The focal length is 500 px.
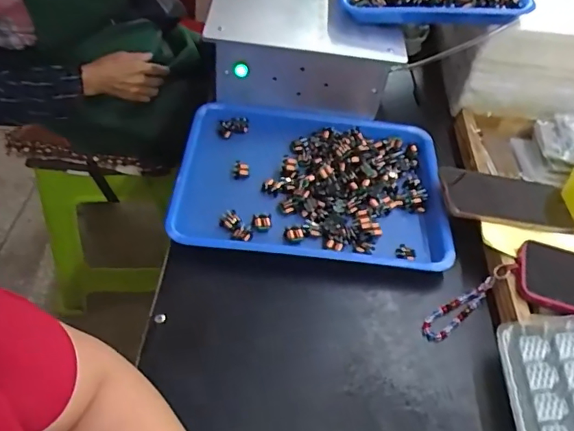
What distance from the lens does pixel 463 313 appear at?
560 mm

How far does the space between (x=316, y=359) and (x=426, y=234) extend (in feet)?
0.74

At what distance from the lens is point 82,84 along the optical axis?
0.81 meters

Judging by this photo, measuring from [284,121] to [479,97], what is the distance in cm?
30.1

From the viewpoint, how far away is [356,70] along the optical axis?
0.66 metres

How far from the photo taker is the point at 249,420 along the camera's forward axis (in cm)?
47.2

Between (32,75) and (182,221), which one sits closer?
(182,221)

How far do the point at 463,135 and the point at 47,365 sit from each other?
598 millimetres

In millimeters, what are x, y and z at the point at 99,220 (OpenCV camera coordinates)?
(-558, 15, 1492)

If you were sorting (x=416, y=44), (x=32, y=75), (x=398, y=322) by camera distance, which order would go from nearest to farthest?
(x=398, y=322) → (x=32, y=75) → (x=416, y=44)

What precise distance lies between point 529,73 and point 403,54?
214mm

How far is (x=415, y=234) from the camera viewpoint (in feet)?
2.07

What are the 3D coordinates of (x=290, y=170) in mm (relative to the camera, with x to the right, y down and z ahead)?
(4, -58, 652)

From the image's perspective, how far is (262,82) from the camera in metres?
0.69

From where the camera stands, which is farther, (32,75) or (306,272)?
(32,75)

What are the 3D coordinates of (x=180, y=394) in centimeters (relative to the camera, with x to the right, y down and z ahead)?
(-10.3, 17.2, 48.3)

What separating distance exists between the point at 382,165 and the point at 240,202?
0.20m

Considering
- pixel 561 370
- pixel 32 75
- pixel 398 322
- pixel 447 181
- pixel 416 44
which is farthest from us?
pixel 416 44

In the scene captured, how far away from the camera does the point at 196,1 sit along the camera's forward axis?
2.03 m

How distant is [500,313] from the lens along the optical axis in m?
0.54

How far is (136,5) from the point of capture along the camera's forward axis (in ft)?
2.82

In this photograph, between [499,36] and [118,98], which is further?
[118,98]

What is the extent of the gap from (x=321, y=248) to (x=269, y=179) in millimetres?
126
